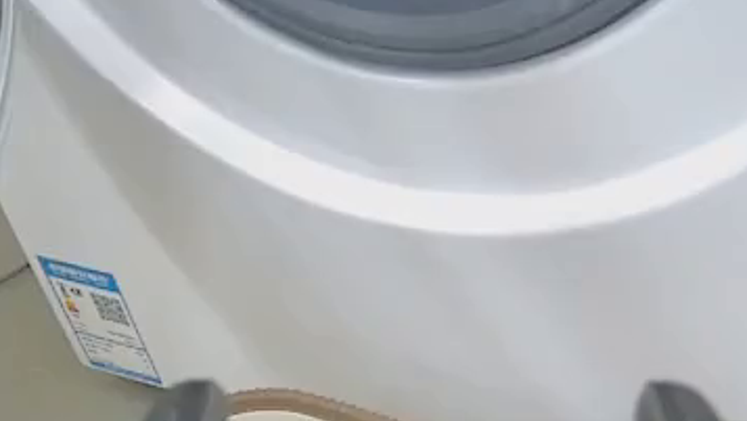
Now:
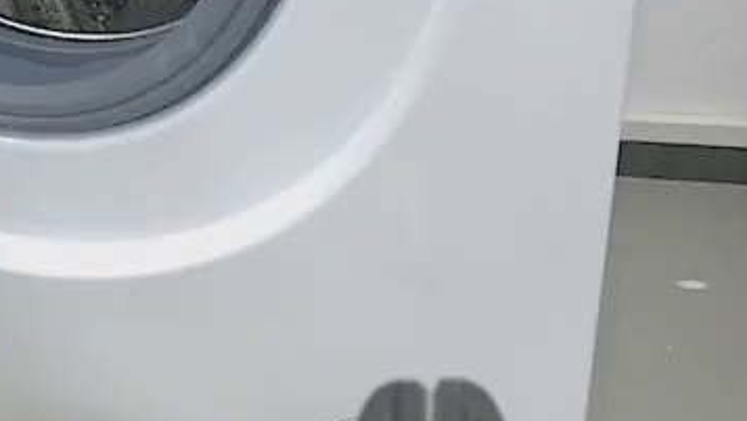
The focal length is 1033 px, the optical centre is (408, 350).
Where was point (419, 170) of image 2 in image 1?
out of view
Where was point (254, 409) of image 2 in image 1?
[601, 393]
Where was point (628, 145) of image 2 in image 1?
out of view
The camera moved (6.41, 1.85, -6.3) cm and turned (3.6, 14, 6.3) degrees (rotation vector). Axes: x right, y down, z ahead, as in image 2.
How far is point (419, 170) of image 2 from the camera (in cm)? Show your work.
In image 1: out of view, so can't triangulate
Depth: about 48.8 cm
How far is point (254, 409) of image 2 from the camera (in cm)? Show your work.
In image 1: (601, 393)
Lens distortion: small
Corrected for the turn = (601, 393) rotated by (-3.6, -14, -6.3) degrees = (354, 450)
Parallax in x = 354 - 254 = 100 px
Pixels from centre = 354 - 408 = -54 px
Depth = (focal length * move right - pixels from centre * move ahead) / parallax = (1033 * 6.41 - (-54) * (-6.3)) / 100 = (6621.53 - 340.2) / 100 = 6281.33 / 100 = 62.8 cm
